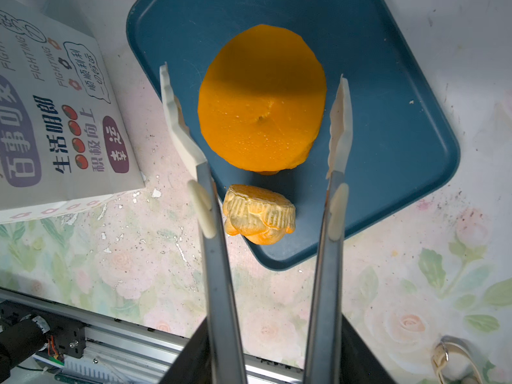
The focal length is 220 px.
To push the blue tray near (392, 130) off the farther of the photo's left and right edges, which side of it do I poke, left or right?
(1) right
(2) left

(1) right

Cutting away the image from the top down, is the thick round cake gone before the knotted bun?
(1) yes
(2) no

(1) yes

